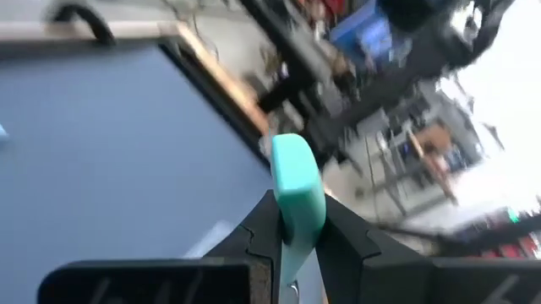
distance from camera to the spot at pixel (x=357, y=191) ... 3745 millimeters
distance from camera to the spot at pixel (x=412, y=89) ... 462 millimeters
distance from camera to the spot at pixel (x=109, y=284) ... 35 millimeters
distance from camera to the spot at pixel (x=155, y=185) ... 345 millimeters
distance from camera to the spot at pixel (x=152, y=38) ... 503 millimeters
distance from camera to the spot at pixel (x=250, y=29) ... 3834 millimeters
